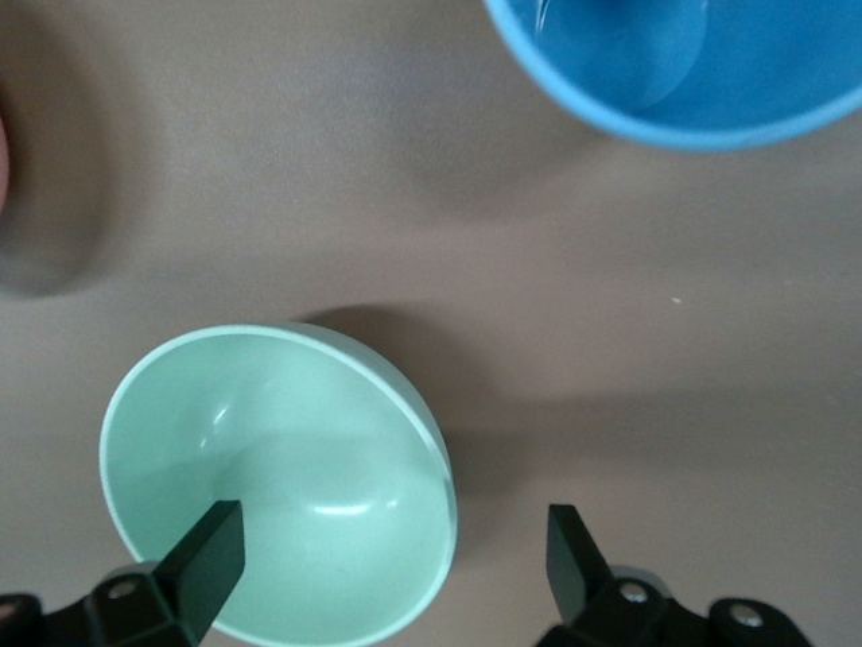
<question>Would you need to subtract from the green bowl at x=291, y=421's x-coordinate to reach the centre's x?</question>
<answer>no</answer>
<question>From the camera's view, which way would the blue cup at x=695, y=74 have to be slid to move it away from the gripper, right or left?</question>
<answer>right</answer>
<question>On which side of the blue cup at x=695, y=74, right or left as the camera sees it, should a brace go so it doesn't tip when the gripper pushes it sideways?</question>
<answer>right</answer>
